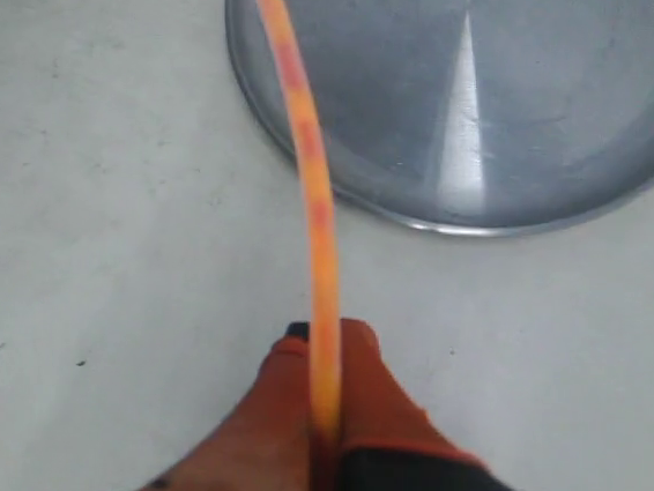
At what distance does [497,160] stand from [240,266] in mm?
134

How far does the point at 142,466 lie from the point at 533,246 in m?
0.198

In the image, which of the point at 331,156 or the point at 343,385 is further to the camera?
the point at 331,156

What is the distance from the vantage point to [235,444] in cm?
7.4

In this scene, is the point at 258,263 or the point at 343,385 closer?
the point at 343,385

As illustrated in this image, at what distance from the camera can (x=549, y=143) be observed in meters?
0.275

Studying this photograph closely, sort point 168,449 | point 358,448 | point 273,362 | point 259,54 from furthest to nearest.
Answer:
point 259,54 → point 168,449 → point 273,362 → point 358,448

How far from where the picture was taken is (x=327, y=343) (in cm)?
10.3

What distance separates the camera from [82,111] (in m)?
0.301

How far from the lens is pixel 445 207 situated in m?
0.269

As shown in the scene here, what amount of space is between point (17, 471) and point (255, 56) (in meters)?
0.225

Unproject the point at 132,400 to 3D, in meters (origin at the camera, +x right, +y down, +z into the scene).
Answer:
(-0.087, 0.069, 0.260)

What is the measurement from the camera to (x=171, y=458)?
25.3 centimetres

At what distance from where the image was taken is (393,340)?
0.258m

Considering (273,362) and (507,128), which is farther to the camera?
(507,128)

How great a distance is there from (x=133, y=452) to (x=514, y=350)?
0.171 meters

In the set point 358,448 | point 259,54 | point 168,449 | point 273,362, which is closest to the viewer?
point 358,448

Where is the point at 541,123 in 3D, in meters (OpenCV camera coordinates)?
(0.106, -0.060, 0.279)

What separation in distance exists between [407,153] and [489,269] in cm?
6.9

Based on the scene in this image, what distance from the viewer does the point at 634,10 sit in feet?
0.959

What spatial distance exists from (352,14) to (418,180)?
0.338 feet

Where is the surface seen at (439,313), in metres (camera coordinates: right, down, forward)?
(0.051, 0.031, 0.260)

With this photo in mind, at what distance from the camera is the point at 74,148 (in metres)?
0.295
